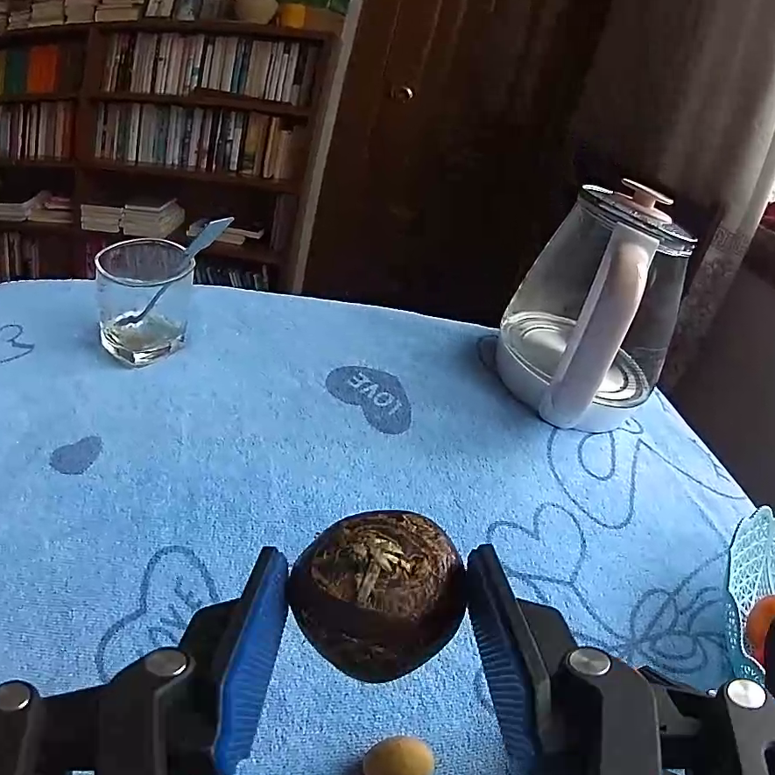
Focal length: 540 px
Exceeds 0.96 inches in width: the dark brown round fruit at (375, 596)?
yep
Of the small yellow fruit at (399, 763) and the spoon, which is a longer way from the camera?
spoon
